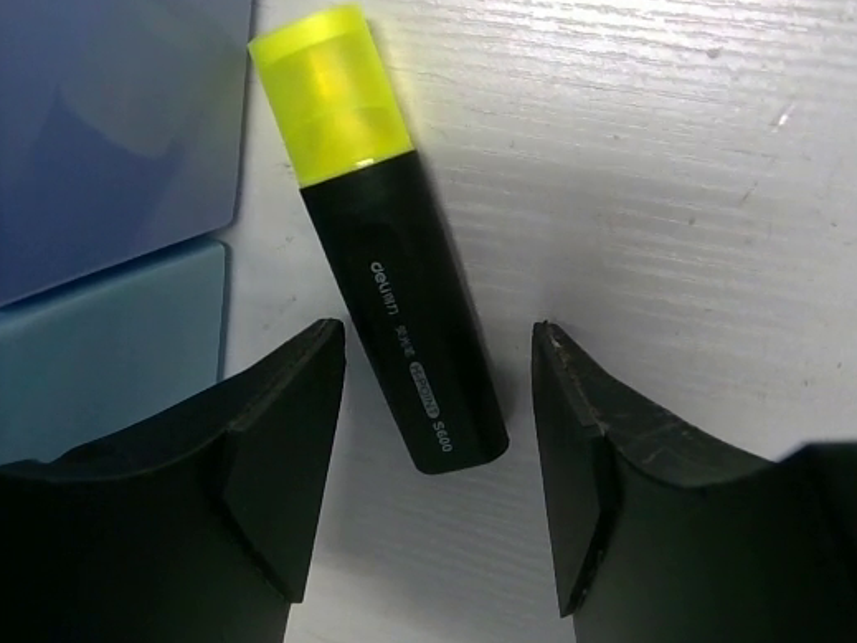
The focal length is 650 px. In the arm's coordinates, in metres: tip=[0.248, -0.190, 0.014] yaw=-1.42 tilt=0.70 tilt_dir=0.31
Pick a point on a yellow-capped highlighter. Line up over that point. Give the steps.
Yellow-capped highlighter: at (359, 169)
Spot straight below the gripper: (434, 335)
Error right in the image: about -0.013 m
Error up in the image: about 0.038 m
Image right, in the arm's axes = (cos(yaw), sin(yaw)) = (cos(-1.42), sin(-1.42)) = (0.150, -0.989)
Image up, in the arm's axes = (-sin(yaw), cos(yaw)) = (0.989, 0.150)
Move = error right * image right + error up * image up = -0.013 * (0.150, -0.989) + 0.038 * (0.989, 0.150) = (0.036, 0.019) m
New position = tip + move = (0.248, -0.190) + (0.036, 0.019) = (0.284, -0.171) m
Length of the move = sqrt(0.036^2 + 0.019^2) = 0.041 m
Lined up before the move (within 0.02 m)? 0.041 >= 0.02, so no
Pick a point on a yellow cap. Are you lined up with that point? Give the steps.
Yellow cap: at (329, 91)
Spot straight below the gripper: (434, 335)
Error right in the image: about -0.019 m
Error up in the image: about 0.054 m
Image right, in the arm's axes = (cos(yaw), sin(yaw)) = (cos(-1.42), sin(-1.42)) = (0.150, -0.989)
Image up, in the arm's axes = (-sin(yaw), cos(yaw)) = (0.989, 0.150)
Move = error right * image right + error up * image up = -0.019 * (0.150, -0.989) + 0.054 * (0.989, 0.150) = (0.051, 0.027) m
New position = tip + move = (0.248, -0.190) + (0.051, 0.027) = (0.299, -0.163) m
Length of the move = sqrt(0.051^2 + 0.027^2) = 0.058 m
Lined up (within 0.02 m)? 0.058 >= 0.02, so no
